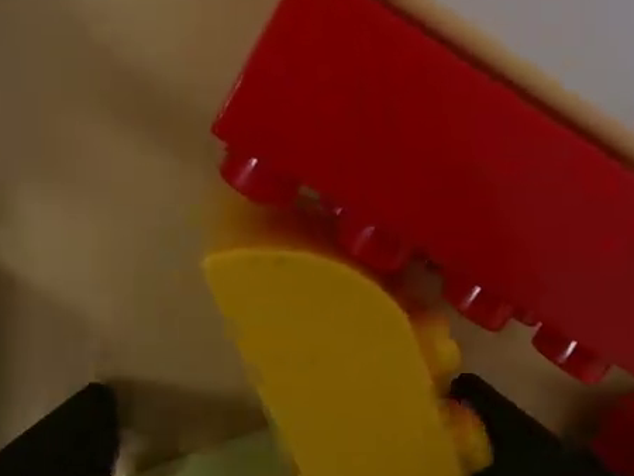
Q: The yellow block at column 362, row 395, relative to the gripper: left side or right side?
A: right
